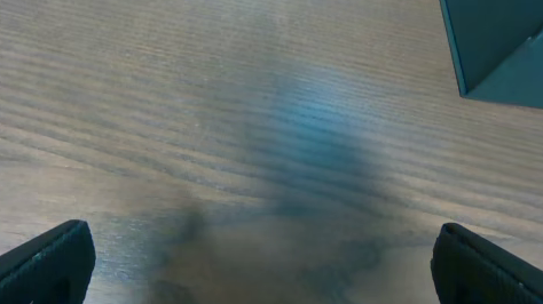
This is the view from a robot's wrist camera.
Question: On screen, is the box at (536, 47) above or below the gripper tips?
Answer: above

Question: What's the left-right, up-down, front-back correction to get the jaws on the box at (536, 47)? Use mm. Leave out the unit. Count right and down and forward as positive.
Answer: (+148, -17, +121)

